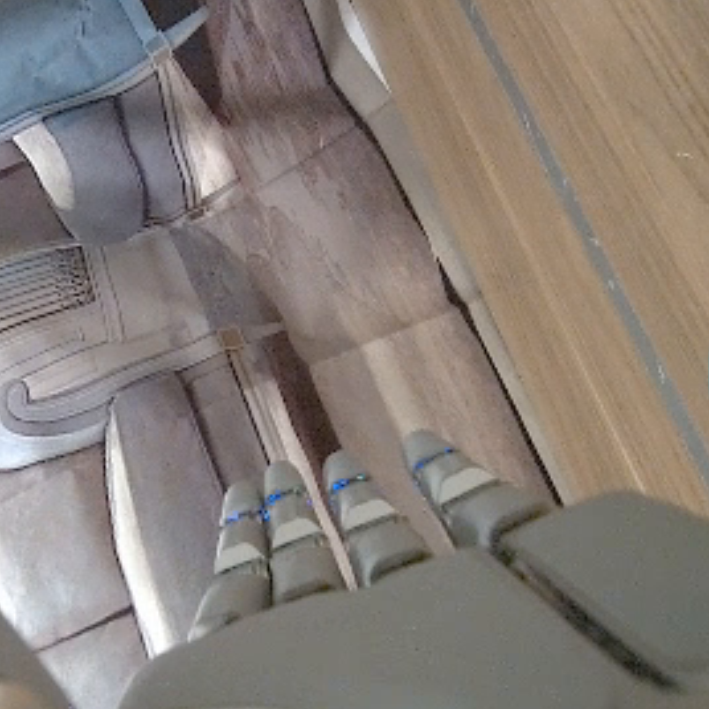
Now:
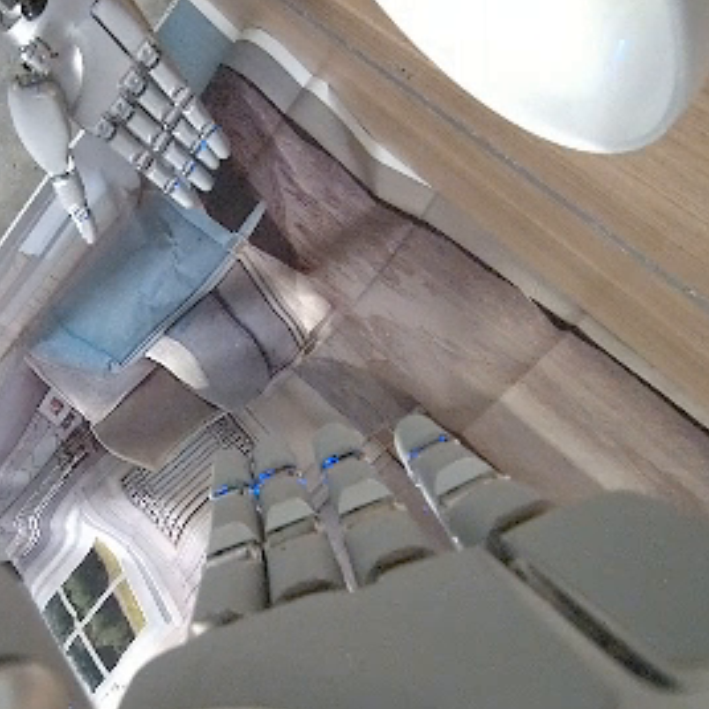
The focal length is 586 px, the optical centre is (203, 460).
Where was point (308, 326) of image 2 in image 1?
[204, 189]
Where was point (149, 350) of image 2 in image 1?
[18, 133]
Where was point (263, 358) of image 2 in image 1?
[142, 203]
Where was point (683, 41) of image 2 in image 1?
out of view
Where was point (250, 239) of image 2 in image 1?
[175, 52]
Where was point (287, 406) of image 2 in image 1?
[146, 265]
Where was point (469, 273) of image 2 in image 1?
[388, 202]
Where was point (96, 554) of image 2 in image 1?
out of view
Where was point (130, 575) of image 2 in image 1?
out of view
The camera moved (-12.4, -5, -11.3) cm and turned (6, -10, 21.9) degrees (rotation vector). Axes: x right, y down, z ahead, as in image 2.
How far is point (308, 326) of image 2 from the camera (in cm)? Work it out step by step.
Match in image 1: (204, 189)
Lens distortion: small, but non-square pixels can throw off triangulation
Estimated depth ≈ 83.3 cm
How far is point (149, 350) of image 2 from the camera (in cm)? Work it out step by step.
Match in image 1: (18, 133)
Lens distortion: small, but non-square pixels can throw off triangulation
Estimated depth ≈ 92.1 cm
